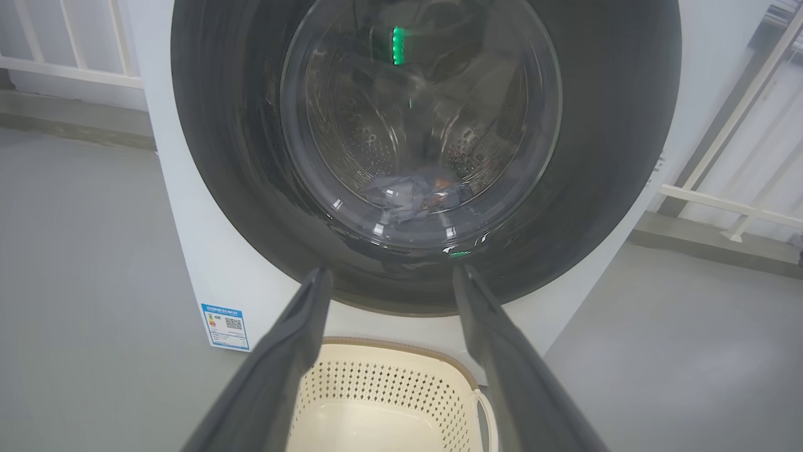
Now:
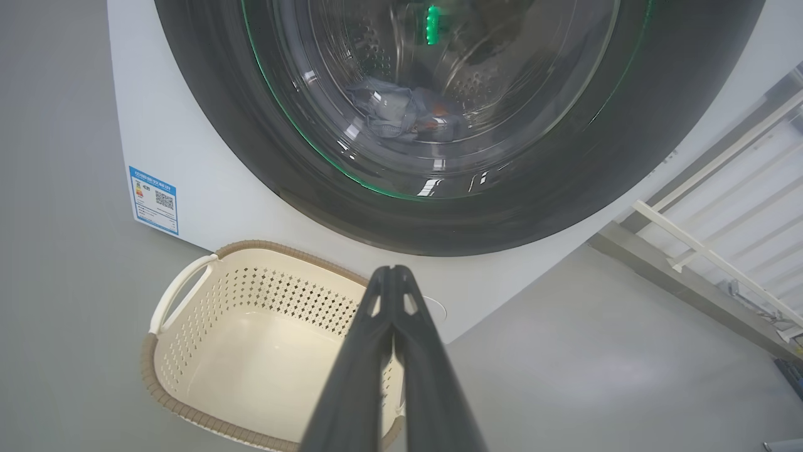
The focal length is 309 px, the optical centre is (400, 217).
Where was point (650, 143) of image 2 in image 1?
[629, 165]
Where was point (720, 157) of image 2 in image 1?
[730, 121]
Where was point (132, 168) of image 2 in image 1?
[203, 305]
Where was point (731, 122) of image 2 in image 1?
[700, 119]
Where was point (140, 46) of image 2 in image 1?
[193, 211]
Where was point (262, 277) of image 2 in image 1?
[328, 370]
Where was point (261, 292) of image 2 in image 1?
[330, 383]
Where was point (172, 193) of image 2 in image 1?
[239, 316]
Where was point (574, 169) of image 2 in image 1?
[571, 204]
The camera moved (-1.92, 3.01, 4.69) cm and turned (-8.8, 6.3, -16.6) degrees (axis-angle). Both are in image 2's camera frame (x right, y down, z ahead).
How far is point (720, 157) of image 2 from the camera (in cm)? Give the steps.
Same point in image 1: (730, 121)
Lens distortion: too large to triangulate
Estimated depth ≈ 77.5 cm
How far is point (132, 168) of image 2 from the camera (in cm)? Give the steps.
Same point in image 1: (203, 305)
Lens distortion: too large to triangulate
Estimated depth ≈ 40.2 cm
